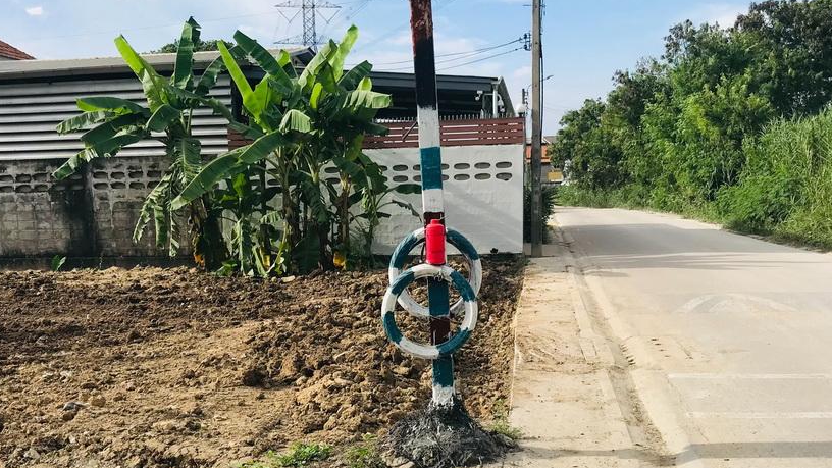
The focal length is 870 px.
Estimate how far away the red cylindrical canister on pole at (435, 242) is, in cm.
488.3
